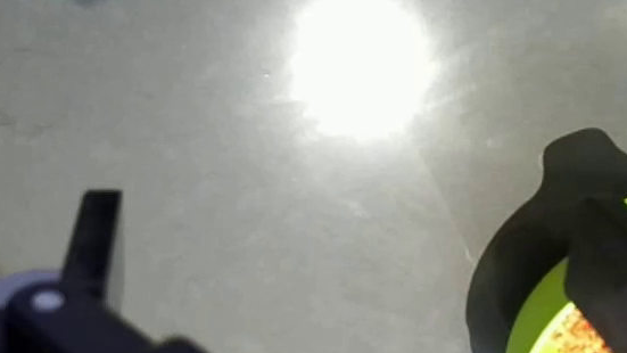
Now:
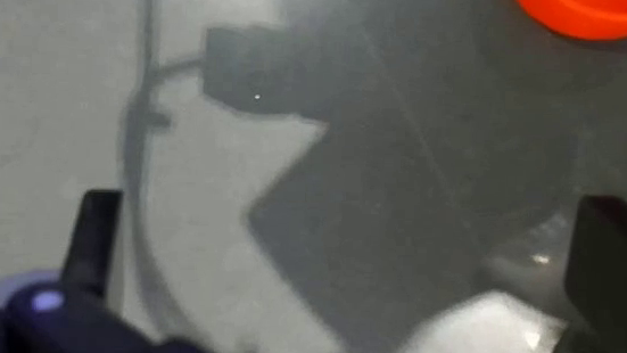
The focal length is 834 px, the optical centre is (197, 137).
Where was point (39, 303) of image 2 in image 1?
on the gripper
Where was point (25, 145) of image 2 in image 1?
[59, 116]
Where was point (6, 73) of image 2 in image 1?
[37, 55]
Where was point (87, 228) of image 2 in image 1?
on the gripper
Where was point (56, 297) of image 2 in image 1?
on the gripper
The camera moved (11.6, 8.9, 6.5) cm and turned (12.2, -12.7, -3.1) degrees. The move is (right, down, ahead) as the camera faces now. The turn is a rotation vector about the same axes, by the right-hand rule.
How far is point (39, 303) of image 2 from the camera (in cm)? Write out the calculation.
Same point in image 1: it moves with the camera, so can't triangulate
Depth by eye ≈ 11.2 cm
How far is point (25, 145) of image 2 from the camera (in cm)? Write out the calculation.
Same point in image 1: (59, 116)
Lens distortion: small
Without the rotation = (59, 116) rotated by (-12.2, 12.7, 3.1) degrees = (241, 293)
Disparity in x = 241 - 25 = 216 px
Pixels from centre = 241 - 197 = 44 px
Depth = (focal length * move right - pixels from centre * move ahead) / disparity = (834 * 11.6 - 44 * 6.5) / 216 = (9674.4 - 286) / 216 = 9388.4 / 216 = 43.5 cm
